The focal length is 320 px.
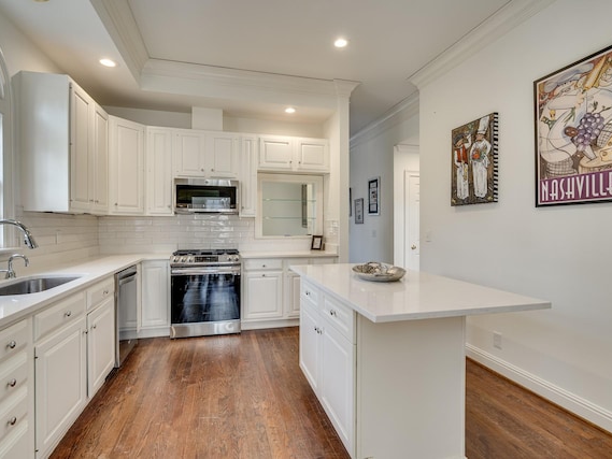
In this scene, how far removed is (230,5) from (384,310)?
252cm

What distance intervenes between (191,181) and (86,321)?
2.04 metres

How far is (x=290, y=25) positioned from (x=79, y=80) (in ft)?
7.33

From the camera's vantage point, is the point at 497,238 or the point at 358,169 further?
the point at 358,169

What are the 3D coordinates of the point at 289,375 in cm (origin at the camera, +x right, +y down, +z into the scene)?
(-13, 122, 272)

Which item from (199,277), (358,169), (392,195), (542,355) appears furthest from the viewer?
(358,169)

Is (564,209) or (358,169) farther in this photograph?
(358,169)

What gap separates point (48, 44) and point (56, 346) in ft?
7.86

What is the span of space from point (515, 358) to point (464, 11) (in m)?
2.77

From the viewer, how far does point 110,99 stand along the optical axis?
12.3 ft

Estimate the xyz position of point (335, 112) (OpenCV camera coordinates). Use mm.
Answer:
(364, -1465, 4057)

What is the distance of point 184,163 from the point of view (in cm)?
382

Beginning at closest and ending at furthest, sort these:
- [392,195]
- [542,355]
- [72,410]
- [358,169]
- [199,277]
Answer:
[72,410]
[542,355]
[199,277]
[392,195]
[358,169]

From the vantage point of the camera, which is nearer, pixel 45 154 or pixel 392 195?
pixel 45 154

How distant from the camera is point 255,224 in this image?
4375 millimetres

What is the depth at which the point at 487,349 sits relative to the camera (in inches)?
111

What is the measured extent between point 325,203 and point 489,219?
88.1 inches

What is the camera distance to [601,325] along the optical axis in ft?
6.42

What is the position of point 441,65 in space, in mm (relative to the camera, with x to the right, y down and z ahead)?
(1364, -1655, 3260)

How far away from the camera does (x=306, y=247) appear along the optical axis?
4.55 metres

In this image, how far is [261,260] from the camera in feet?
12.5

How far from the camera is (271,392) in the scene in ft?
7.99

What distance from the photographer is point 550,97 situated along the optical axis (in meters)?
2.23
